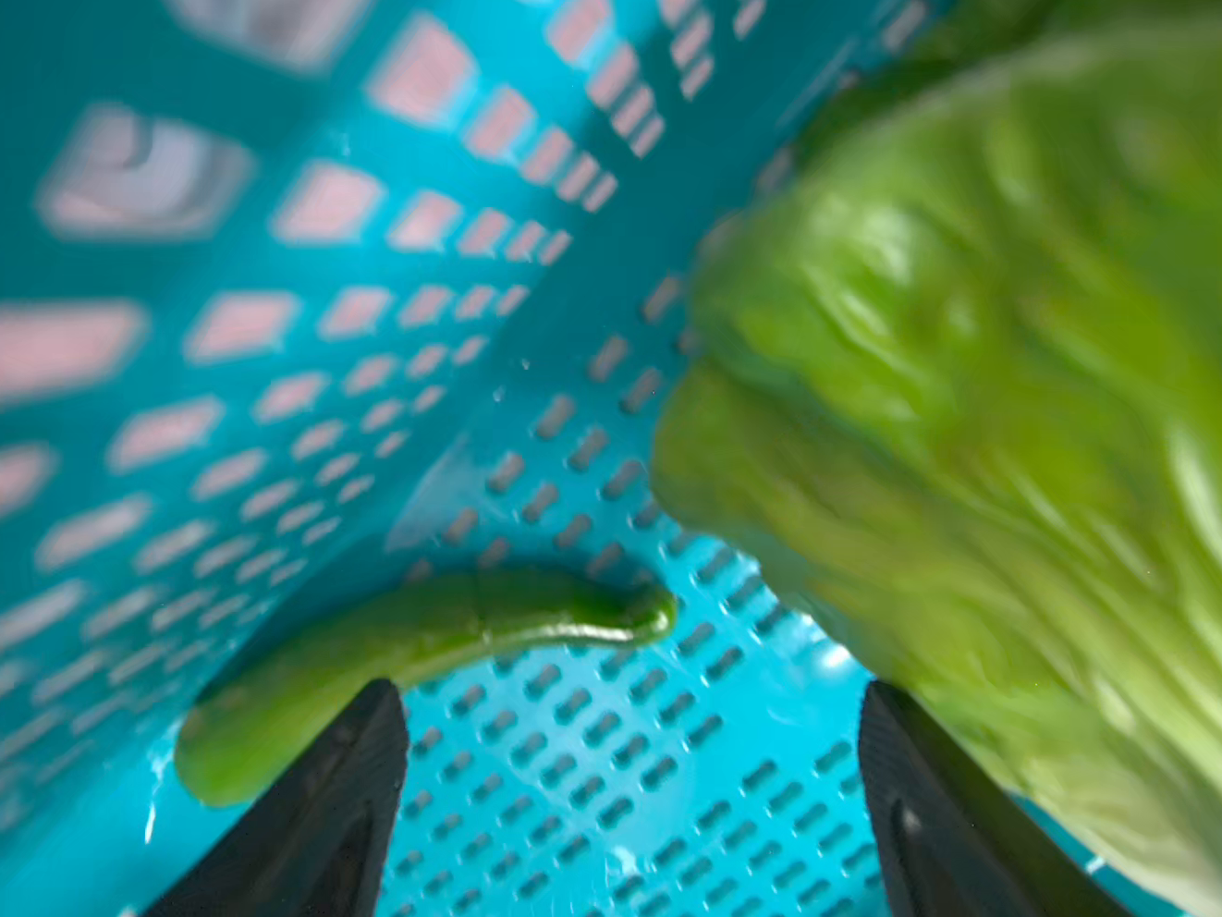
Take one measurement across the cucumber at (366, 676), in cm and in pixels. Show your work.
Real size ≈ 10.0 cm
Edges: (174, 751), (601, 585)
Apparent size = √((601 - 174)² + (751 - 585)²) = 458 px
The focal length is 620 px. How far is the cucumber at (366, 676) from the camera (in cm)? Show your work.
Distance from the camera = focal length × real size / apparent size = 620 × 10.0 / 458 = 13.5 cm
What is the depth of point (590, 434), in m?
0.125
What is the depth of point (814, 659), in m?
0.140
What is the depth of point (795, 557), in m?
0.097
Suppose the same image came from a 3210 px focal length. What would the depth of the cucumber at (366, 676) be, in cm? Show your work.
Distance from the camera = focal length × real size / apparent size = 3210 × 10.0 / 458 = 70.1 cm
